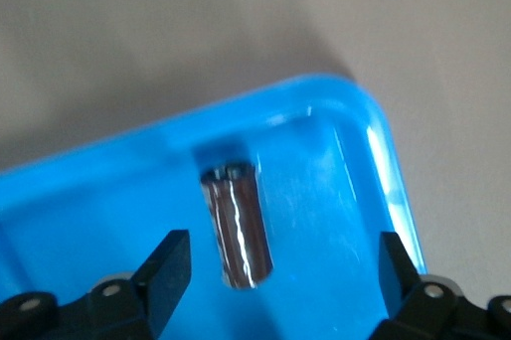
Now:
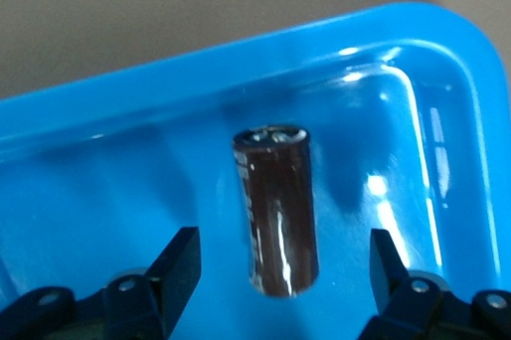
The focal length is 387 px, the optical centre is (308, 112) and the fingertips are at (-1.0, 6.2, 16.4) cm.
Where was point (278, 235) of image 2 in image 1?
[237, 243]
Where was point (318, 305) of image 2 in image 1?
[278, 293]
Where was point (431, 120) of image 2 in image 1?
[348, 147]
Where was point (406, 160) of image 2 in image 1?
[333, 177]
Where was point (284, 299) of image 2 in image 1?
[249, 290]
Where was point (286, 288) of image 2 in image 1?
[248, 281]
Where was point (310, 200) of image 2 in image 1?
[261, 215]
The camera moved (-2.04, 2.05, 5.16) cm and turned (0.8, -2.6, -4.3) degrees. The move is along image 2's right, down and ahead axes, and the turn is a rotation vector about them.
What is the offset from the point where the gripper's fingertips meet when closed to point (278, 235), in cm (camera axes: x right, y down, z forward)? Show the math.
Match in image 1: (237, 243)
Lens distortion: small
Corrected for the turn = (237, 243) rotated by (-0.8, 2.6, 4.3) degrees = (245, 243)
Parallax in x = 245 - 278 = -33 px
Pixels from centre = 245 - 308 = -63 px
Depth = (focal length * move right - pixels from centre * move ahead) / parallax = (387 * (-2.04) - (-63) * 5.16) / (-33) = (-789.48 - (-325.08)) / (-33) = -464.4 / (-33) = 14.1 cm
Right of the camera = (x - centre x) * depth / focal length = (278 - 308) * 14.1 / 387 = -1.1 cm
Down from the camera = (y - centre y) * depth / focal length = (235 - 112) * 14.1 / 387 = 4.5 cm
Offset = (right, down, depth) - fingertips = (-1.1, 4.5, 14.1) - (-1.0, 6.2, 16.4) = (-0.1, -1.7, -2.3) cm
Between the fingers? no
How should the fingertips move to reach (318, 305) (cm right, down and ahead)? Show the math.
Match in image 1: (278, 293)
Lens distortion: small
Corrected for the turn = (278, 293) rotated by (-0.8, 2.6, 4.3) degrees = (282, 297)
Parallax in x = 282 - 318 = -36 px
Pixels from centre = 282 - 308 = -26 px
Depth = (focal length * move right - pixels from centre * move ahead) / parallax = (387 * (-2.04) - (-26) * 5.16) / (-36) = (-789.48 - (-134.16)) / (-36) = -655.32 / (-36) = 18.2 cm
Right of the camera = (x - centre x) * depth / focal length = (318 - 308) * 18.2 / 387 = 0.5 cm
Down from the camera = (y - centre y) * depth / focal length = (305 - 112) * 18.2 / 387 = 9.1 cm
Offset = (right, down, depth) - fingertips = (0.5, 9.1, 18.2) - (-1.0, 6.2, 16.4) = (1.5, 2.9, 1.8) cm
Between the fingers? no
